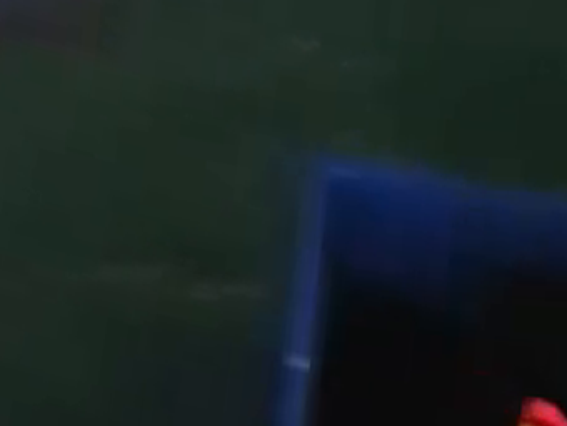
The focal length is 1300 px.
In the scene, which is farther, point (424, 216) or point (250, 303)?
point (250, 303)

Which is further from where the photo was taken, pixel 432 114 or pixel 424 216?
pixel 432 114

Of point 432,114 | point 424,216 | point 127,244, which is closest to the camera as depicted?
point 424,216

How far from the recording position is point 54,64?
159.2 centimetres

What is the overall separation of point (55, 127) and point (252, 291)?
33.4 cm

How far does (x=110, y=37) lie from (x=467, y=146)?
626mm

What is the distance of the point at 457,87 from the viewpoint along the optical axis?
195.3 cm

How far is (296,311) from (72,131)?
37.4 centimetres

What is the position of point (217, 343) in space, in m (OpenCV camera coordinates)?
(-0.089, 0.176, 1.750)

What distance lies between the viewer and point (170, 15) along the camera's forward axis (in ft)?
5.133

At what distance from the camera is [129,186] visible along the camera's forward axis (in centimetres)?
167.1

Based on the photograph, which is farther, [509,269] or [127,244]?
[127,244]

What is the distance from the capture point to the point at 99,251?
171.3cm

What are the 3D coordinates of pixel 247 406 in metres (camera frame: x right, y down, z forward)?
(-0.049, 0.262, 1.754)

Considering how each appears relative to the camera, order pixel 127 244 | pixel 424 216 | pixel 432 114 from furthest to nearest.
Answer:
pixel 432 114
pixel 127 244
pixel 424 216

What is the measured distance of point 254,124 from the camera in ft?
5.293

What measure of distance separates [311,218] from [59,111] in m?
0.342

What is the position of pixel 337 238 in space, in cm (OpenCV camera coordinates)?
(6.6, 3.1, 162.0)

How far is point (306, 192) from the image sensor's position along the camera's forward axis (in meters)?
1.575

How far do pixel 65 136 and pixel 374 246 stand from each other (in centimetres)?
41.3

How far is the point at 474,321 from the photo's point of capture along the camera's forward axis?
1597 millimetres

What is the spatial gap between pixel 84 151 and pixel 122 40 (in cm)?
16.4

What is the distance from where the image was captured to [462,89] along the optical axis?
77.07 inches
